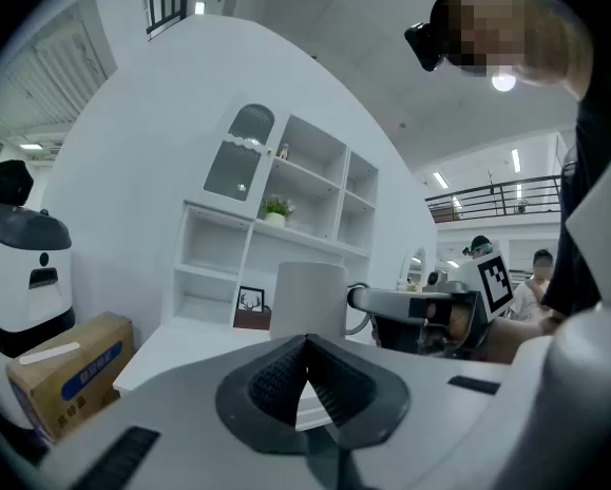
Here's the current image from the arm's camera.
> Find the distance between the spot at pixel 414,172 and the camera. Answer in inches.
Approximately 185.2 in.
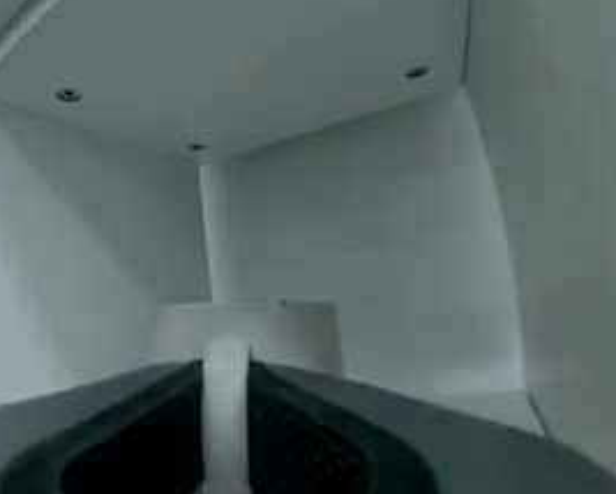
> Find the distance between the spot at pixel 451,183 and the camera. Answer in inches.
Approximately 10.3 in.
